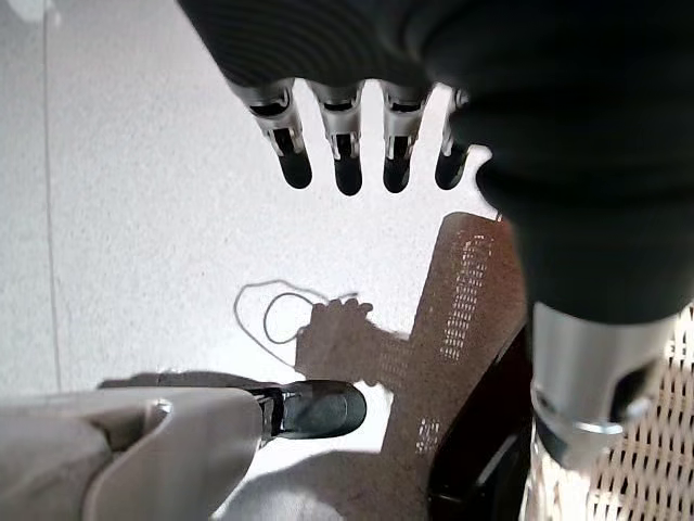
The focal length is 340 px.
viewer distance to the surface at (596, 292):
6.2 cm.
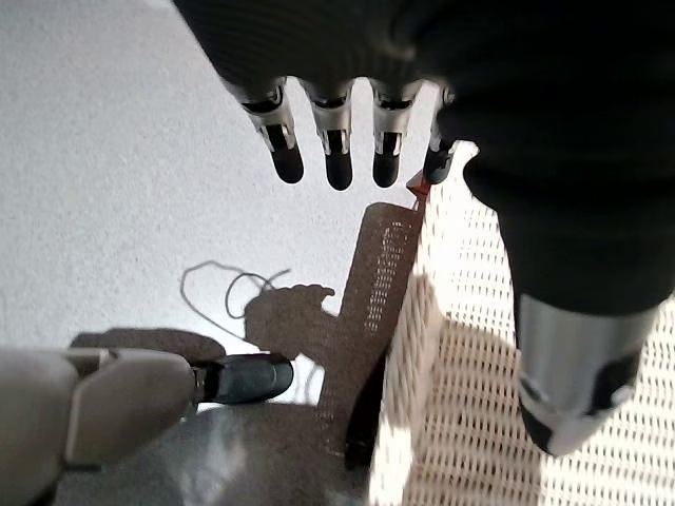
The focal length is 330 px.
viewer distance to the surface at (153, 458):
44.1 cm.
